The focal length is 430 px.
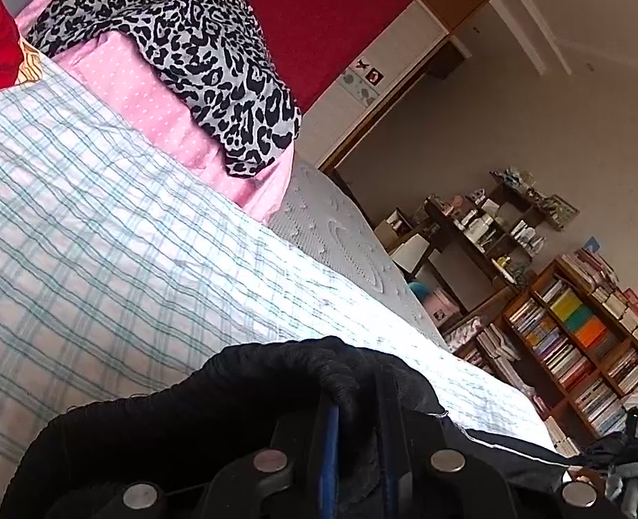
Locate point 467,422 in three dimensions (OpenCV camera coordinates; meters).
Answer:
(0.254, 0.285, 0.669)

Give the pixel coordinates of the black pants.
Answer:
[253, 386]

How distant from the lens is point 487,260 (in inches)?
113.06

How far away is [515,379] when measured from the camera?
242.3 centimetres

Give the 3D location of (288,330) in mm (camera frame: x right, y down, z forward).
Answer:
(-38, 86, 513)

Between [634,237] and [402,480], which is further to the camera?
[634,237]

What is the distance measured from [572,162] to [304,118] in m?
2.372

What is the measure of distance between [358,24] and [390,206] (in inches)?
81.36

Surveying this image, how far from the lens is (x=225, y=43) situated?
2.763 feet

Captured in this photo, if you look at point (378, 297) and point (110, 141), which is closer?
point (110, 141)

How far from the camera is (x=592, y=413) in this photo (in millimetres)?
1946

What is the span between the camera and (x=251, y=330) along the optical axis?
45.5cm

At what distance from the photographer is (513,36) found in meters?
3.775

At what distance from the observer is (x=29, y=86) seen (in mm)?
373

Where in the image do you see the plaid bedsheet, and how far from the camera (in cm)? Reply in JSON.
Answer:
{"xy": [18, 255], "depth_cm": 25.4}

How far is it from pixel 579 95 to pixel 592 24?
847 millimetres

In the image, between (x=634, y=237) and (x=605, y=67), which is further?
(x=605, y=67)

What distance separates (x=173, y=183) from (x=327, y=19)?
313.3 centimetres

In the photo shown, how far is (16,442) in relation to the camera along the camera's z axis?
161 mm

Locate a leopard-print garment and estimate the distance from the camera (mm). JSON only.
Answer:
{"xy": [184, 27], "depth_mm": 792}
